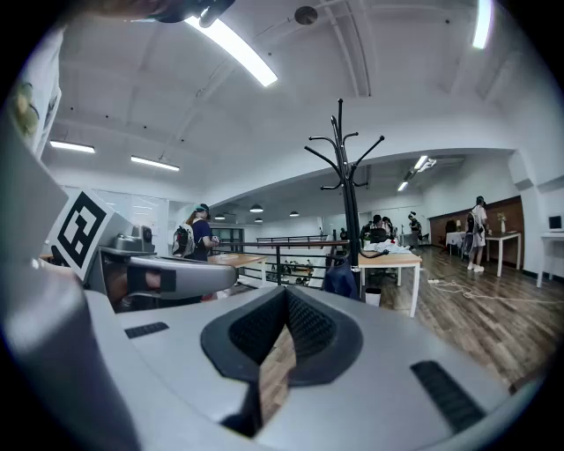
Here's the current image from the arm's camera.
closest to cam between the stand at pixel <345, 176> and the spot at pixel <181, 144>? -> stand at pixel <345, 176>
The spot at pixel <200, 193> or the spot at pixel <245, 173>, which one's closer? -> spot at pixel <245, 173>
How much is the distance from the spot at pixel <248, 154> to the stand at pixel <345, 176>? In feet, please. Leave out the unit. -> 9.7
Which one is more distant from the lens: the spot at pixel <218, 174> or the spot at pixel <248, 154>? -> spot at pixel <218, 174>
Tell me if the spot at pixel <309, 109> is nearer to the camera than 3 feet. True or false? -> false
